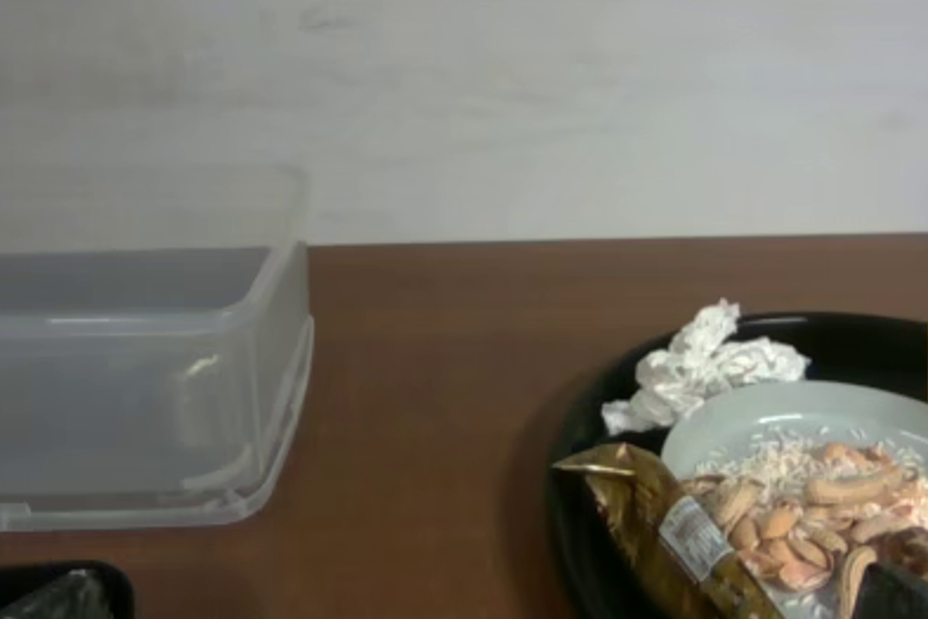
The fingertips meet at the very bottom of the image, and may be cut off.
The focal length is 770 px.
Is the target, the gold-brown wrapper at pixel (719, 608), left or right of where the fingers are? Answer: Right.
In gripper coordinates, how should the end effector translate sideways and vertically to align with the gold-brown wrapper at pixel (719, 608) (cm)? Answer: Right 8.4cm, down 13.6cm.
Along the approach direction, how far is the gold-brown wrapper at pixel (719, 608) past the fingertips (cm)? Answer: Approximately 13.5cm.
